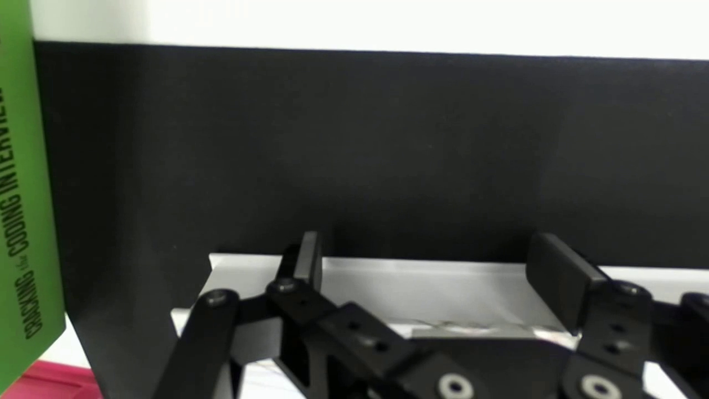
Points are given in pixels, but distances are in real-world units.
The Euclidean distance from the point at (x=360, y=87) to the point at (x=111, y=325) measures 18 centimeters.
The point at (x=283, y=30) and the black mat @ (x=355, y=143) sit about 5 centimeters from each other.
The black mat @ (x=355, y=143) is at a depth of 15 centimeters.
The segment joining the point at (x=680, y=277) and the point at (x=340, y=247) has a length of 14 centimeters.
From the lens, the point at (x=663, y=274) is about 16 centimeters away.
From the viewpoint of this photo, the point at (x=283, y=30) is 13 centimeters away.
